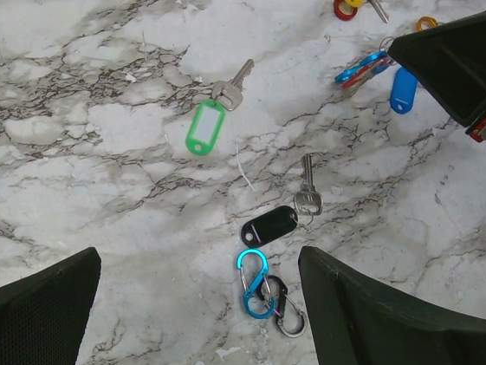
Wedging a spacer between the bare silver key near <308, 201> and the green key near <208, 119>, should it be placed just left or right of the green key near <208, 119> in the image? right
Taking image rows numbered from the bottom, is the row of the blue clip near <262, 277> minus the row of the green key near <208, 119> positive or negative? negative
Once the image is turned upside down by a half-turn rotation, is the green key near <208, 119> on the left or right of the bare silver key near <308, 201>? right
